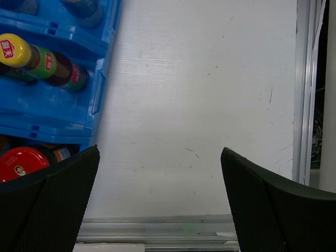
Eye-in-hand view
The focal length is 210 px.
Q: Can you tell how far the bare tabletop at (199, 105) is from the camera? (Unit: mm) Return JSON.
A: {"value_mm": 428}
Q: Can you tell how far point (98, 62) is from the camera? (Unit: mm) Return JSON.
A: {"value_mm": 355}
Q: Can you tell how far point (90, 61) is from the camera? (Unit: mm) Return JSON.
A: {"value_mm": 401}
